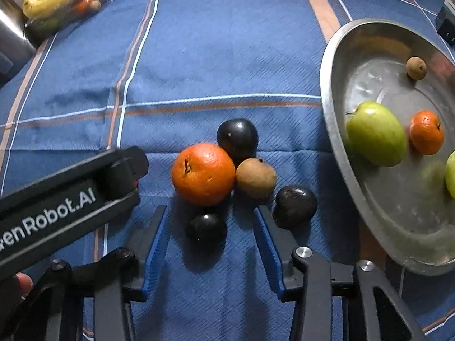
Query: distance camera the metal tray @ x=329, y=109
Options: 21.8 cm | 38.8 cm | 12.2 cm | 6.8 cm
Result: 12.2 cm
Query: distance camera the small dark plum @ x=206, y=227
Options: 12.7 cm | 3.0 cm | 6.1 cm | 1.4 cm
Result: 12.7 cm
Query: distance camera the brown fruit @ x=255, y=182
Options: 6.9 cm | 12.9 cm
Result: 12.9 cm
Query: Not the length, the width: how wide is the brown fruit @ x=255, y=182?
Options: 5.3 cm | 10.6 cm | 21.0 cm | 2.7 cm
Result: 2.7 cm
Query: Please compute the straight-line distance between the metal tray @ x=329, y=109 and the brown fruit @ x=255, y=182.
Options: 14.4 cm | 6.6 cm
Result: 6.6 cm
